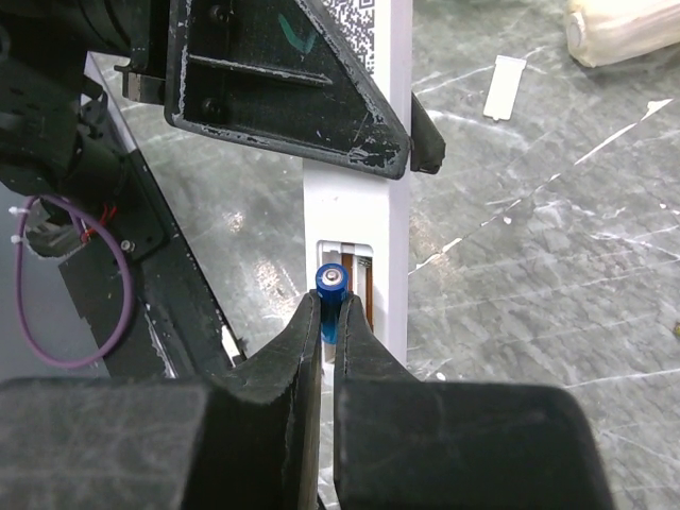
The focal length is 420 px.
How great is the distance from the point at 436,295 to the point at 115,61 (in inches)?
17.66

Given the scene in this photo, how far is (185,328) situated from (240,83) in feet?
0.962

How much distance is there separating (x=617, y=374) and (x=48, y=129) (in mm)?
472

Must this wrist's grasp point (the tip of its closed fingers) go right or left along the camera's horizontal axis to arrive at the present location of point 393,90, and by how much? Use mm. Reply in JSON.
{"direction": "right", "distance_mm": 20}

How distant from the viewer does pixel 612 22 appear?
312 mm

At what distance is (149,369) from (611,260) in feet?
1.337

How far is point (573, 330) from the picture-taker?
326 mm

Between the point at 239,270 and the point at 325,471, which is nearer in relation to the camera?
the point at 325,471

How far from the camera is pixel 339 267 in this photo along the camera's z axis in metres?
0.136

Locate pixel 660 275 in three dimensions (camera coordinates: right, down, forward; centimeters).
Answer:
(24.5, 1.8, 32.4)

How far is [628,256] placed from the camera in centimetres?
33.1

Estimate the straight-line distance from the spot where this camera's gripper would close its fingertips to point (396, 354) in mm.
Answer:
31

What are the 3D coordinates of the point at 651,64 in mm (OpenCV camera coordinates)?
(268, -166, 365)

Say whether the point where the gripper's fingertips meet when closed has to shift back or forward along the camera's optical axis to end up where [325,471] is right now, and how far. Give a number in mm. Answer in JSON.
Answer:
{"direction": "back", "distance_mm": 86}

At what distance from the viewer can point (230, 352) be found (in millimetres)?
372

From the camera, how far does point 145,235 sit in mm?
406

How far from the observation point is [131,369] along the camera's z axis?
0.381m

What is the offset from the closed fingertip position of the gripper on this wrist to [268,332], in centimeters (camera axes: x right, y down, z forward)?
(-6.5, 5.2, 22.2)

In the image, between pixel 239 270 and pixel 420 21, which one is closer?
pixel 239 270

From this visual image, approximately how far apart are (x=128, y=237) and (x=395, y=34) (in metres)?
0.365

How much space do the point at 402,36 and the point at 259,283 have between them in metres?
0.286

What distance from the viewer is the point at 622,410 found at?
1.009ft

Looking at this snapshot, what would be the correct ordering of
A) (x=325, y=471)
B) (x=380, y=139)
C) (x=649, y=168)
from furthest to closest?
(x=649, y=168)
(x=380, y=139)
(x=325, y=471)

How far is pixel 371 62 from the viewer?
13.0 cm

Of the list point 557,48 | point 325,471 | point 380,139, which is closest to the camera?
point 325,471

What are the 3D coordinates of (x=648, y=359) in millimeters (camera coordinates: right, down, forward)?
(227, 81, 312)

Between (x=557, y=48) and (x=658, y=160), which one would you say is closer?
(x=658, y=160)
